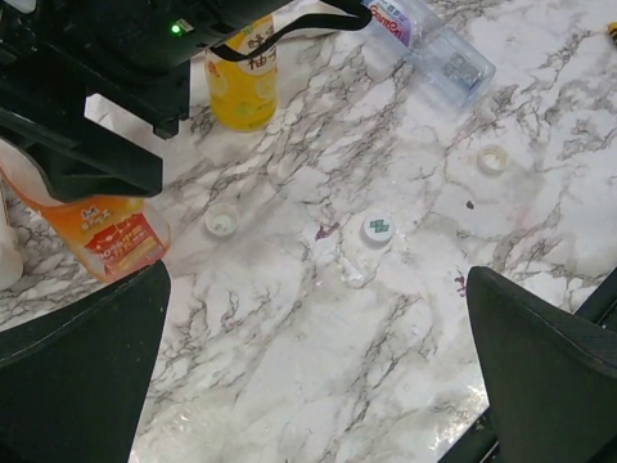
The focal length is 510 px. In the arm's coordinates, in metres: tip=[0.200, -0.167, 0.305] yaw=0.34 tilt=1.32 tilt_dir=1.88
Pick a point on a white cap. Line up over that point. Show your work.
White cap: pixel (379, 226)
Going straight down, the gripper lands at: (289, 390)
Gap right in the image ≈ 0.079 m
Gap up in the image ≈ 0.144 m
Image right, in the arm's axes = (cos(yaw), sin(yaw)) = (cos(0.34), sin(0.34)) = (0.943, 0.333)
Image up, in the arm's axes = (-sin(yaw), cos(yaw)) = (-0.333, 0.943)
Move = gap right × image right + gap up × image up = 0.079 × (0.943, 0.333) + 0.144 × (-0.333, 0.943) = (0.027, 0.162) m
New position = tip + move = (0.200, -0.167) + (0.027, 0.162) = (0.227, -0.005) m
Distance to move = √(0.027² + 0.162²) = 0.164 m
Lined up to begin with (within 0.02 m)? 0.164 ≥ 0.02, so no
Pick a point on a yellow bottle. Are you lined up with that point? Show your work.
Yellow bottle: pixel (246, 85)
Going straight down, the gripper lands at: (289, 390)
Gap right in the image ≈ -0.049 m
Gap up in the image ≈ 0.242 m
Image right, in the arm's axes = (cos(yaw), sin(yaw)) = (cos(0.34), sin(0.34)) = (0.943, 0.333)
Image up, in the arm's axes = (-sin(yaw), cos(yaw)) = (-0.333, 0.943)
Move = gap right × image right + gap up × image up = -0.049 × (0.943, 0.333) + 0.242 × (-0.333, 0.943) = (-0.127, 0.212) m
New position = tip + move = (0.200, -0.167) + (-0.127, 0.212) = (0.073, 0.045) m
Distance to move = √((-0.127)² + 0.212²) = 0.247 m
Lined up (within 0.02 m)? 0.247 ≥ 0.02, so no
